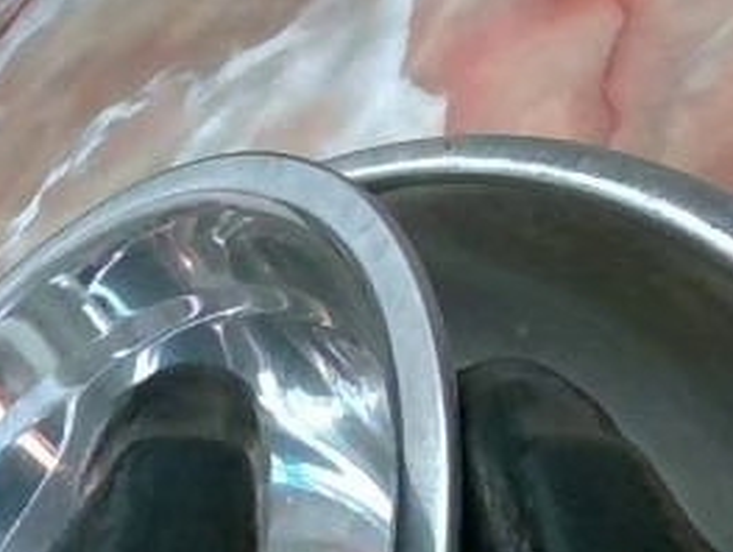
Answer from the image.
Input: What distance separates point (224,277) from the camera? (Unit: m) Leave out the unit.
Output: 0.152
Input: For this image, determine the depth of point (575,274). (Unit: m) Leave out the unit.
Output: 0.139
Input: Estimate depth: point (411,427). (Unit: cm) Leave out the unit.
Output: 9.3
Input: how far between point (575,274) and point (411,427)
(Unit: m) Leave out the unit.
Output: 0.052
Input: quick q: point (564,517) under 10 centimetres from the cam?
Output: yes
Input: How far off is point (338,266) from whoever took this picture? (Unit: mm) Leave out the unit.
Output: 129
